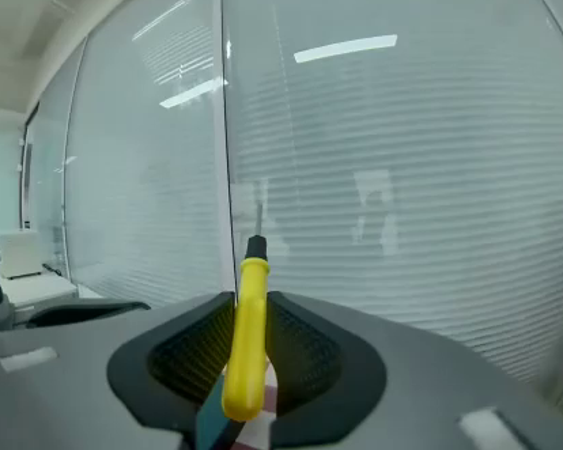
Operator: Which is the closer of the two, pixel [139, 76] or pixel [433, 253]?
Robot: Pixel [433, 253]
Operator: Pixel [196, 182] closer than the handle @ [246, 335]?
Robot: No
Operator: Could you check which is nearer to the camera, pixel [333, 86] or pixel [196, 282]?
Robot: Pixel [333, 86]
